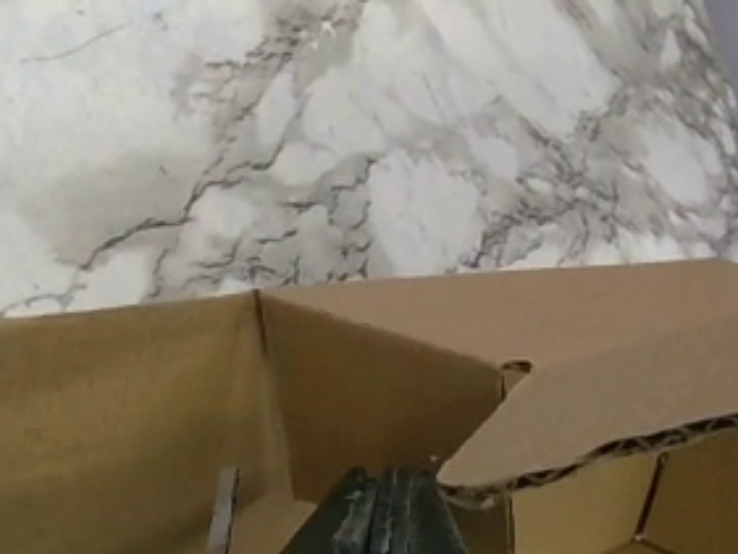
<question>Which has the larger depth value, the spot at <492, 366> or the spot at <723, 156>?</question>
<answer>spot at <723, 156></answer>
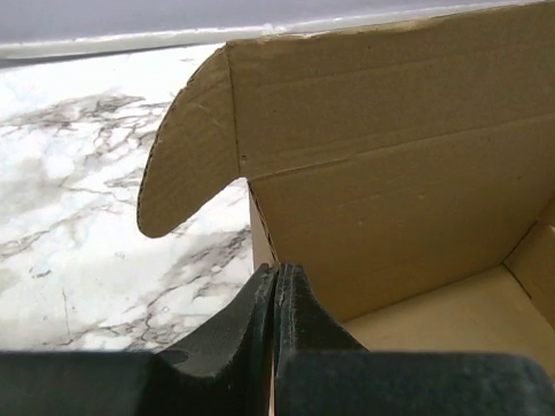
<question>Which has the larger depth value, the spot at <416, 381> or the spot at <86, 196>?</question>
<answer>spot at <86, 196></answer>
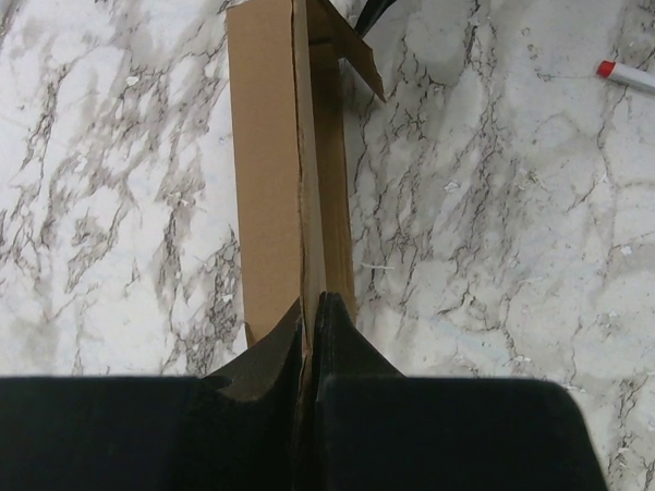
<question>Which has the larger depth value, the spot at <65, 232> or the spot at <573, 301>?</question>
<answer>spot at <65, 232></answer>
